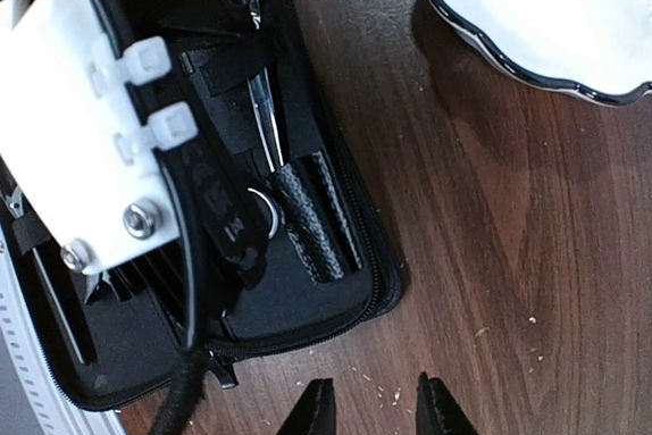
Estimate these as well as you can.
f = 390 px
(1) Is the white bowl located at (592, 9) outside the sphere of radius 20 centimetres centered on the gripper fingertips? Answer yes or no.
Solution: No
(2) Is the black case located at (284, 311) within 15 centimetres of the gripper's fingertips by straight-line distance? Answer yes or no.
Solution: Yes
